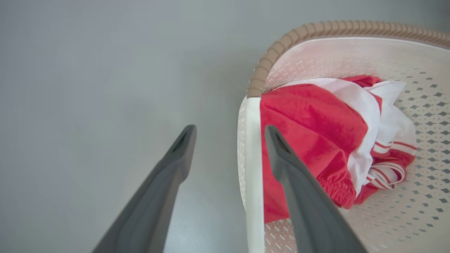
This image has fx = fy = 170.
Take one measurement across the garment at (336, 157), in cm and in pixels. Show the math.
Real span ≈ 14.9 cm
Endpoints: (324, 78), (344, 206)
Apparent span = √((344 - 324)² + (206 - 78)²) = 130 px
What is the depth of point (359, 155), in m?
0.196
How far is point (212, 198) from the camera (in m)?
0.261
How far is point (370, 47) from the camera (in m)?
0.155
